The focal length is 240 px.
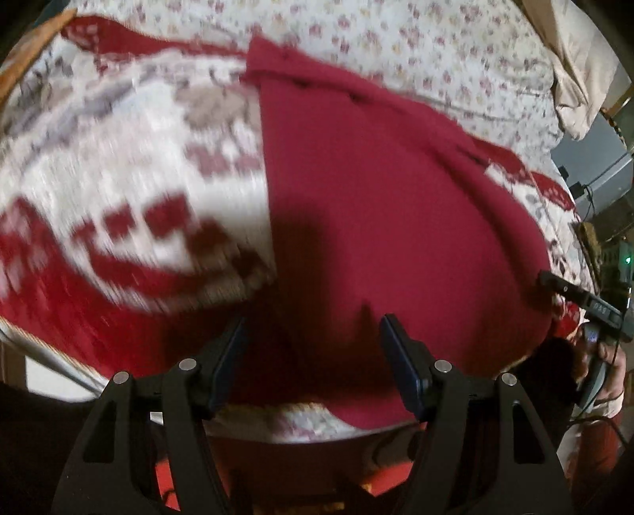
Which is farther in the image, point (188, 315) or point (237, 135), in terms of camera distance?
point (237, 135)

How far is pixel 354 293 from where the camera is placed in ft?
0.455

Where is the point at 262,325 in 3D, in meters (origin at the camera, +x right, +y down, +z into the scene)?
(-0.028, 0.035, 0.127)

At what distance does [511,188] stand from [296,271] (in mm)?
535

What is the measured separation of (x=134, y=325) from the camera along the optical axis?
10.3 cm

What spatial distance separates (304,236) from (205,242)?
58 millimetres

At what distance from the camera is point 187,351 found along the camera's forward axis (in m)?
0.110

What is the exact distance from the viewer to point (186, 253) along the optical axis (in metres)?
0.124

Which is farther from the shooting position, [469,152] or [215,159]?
[469,152]

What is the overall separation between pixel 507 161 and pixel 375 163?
0.557 metres

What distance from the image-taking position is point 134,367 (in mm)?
97

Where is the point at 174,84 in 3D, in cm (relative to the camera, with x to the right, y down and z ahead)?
(-14.5, -18.2, 17.4)

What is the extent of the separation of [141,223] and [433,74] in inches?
23.31

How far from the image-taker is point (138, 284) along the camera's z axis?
0.358 ft

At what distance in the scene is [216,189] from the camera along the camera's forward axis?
142mm

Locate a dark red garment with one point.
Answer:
[377,197]

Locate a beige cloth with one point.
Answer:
[574, 79]

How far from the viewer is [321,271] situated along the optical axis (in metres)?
0.141

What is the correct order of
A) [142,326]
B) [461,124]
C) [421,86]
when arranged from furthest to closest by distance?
[461,124] → [421,86] → [142,326]
